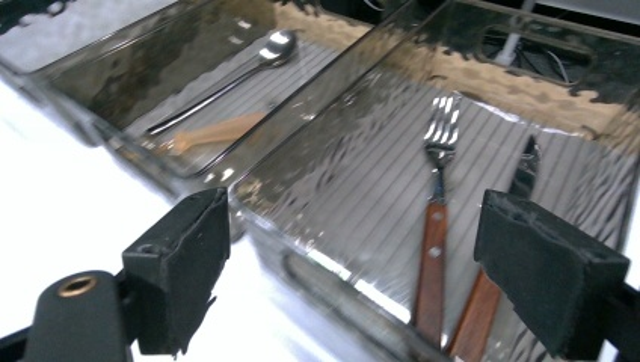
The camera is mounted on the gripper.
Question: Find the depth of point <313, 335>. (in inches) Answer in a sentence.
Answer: The camera's distance to point <313, 335> comes out to 7.3 inches.

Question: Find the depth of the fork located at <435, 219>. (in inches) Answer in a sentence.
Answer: The camera's distance to the fork located at <435, 219> comes out to 8.7 inches.

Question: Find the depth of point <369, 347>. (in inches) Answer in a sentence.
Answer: The camera's distance to point <369, 347> comes out to 6.9 inches.

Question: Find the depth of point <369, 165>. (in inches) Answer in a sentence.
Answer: The camera's distance to point <369, 165> comes out to 10.2 inches.

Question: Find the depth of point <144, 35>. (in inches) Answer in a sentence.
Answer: The camera's distance to point <144, 35> comes out to 10.9 inches.

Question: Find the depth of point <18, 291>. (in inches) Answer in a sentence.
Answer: The camera's distance to point <18, 291> comes out to 8.4 inches.

